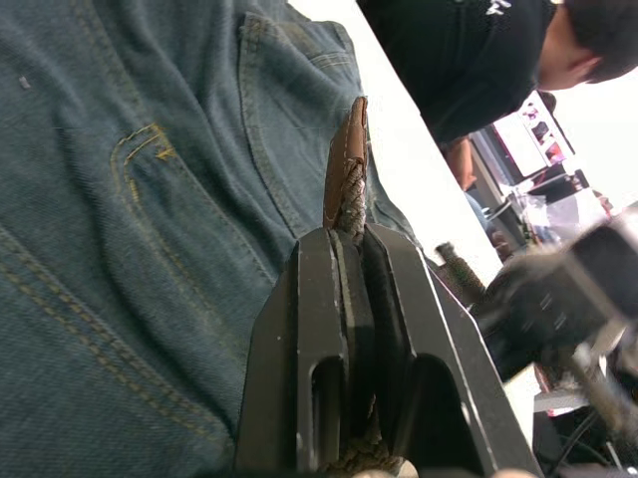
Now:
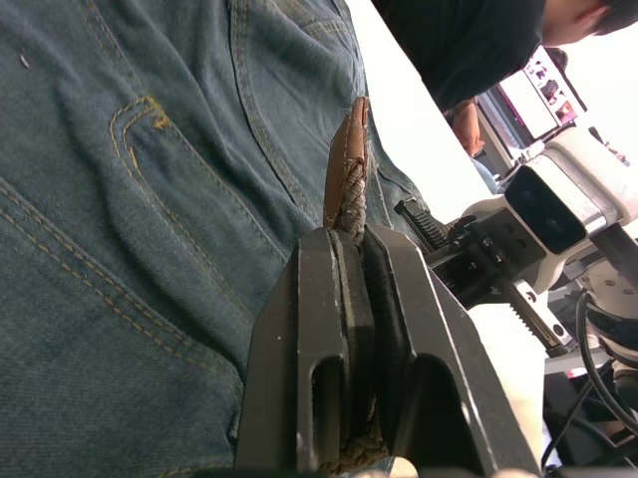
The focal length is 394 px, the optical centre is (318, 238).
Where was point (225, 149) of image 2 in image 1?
[229, 182]
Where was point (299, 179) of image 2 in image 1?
[299, 213]
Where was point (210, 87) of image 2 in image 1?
[216, 116]
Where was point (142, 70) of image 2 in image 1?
[146, 96]
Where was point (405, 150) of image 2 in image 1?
[402, 185]
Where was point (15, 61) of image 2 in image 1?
[15, 81]
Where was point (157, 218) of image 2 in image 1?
[152, 257]
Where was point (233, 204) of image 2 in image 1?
[235, 241]
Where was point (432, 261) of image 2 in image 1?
hidden
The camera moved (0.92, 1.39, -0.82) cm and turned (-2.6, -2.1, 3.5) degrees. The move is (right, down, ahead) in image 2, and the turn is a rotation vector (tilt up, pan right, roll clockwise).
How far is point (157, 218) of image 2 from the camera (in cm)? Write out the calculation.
Same point in image 1: (152, 257)
Lens distortion: small
Without the rotation = (152, 257) rotated by (2.6, 2.1, -3.5) degrees = (170, 248)
Disparity in y = 248 − 218 = 30 px
Pixels from centre = 248 − 238 = 10 px
Depth = (focal length × move down − pixels from centre × move ahead) ÷ disparity = (394 × 1.39 − 10 × (-0.82)) ÷ 30 = (547.66 − (-8.2)) ÷ 30 = 555.86 ÷ 30 = 18.5 cm
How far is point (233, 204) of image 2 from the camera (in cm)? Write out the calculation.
Same point in image 1: (235, 241)
Lens distortion: small
Without the rotation = (235, 241) rotated by (2.6, 2.1, -3.5) degrees = (250, 228)
Disparity in y = 228 − 204 = 24 px
Pixels from centre = 228 − 238 = -10 px
Depth = (focal length × move down − pixels from centre × move ahead) ÷ disparity = (394 × 1.39 − (-10) × (-0.82)) ÷ 24 = (547.66 − 8.2) ÷ 24 = 539.46 ÷ 24 = 22.5 cm
